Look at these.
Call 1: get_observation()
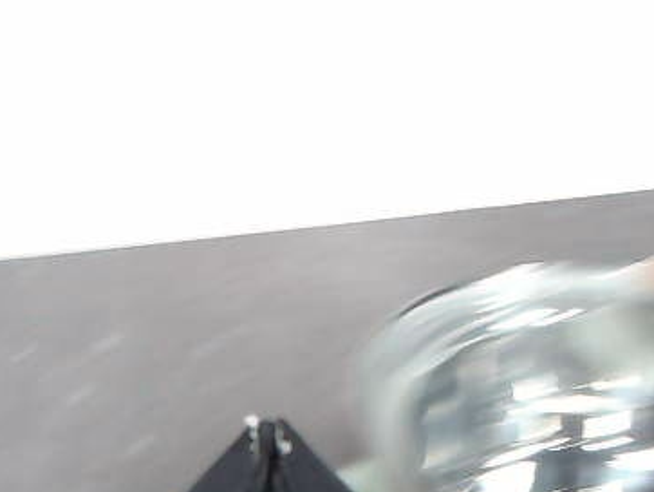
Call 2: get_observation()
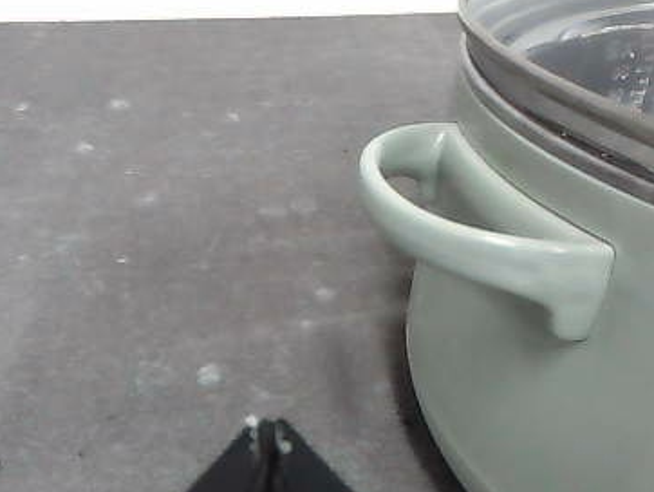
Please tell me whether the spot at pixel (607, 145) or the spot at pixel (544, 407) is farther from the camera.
The spot at pixel (544, 407).
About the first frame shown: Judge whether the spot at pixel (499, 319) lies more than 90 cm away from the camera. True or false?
False.
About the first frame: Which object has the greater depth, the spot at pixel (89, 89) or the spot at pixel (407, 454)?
The spot at pixel (89, 89).
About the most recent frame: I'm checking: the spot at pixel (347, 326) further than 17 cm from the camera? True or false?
True.
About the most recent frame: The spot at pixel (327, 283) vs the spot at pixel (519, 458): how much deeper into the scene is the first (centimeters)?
16.1 cm.
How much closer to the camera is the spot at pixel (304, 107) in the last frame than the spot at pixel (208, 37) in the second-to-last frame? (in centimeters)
19.7 cm.
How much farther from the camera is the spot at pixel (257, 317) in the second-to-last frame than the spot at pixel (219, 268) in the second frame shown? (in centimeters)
27.6 cm.
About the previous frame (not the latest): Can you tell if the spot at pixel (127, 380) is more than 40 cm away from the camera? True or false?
True.
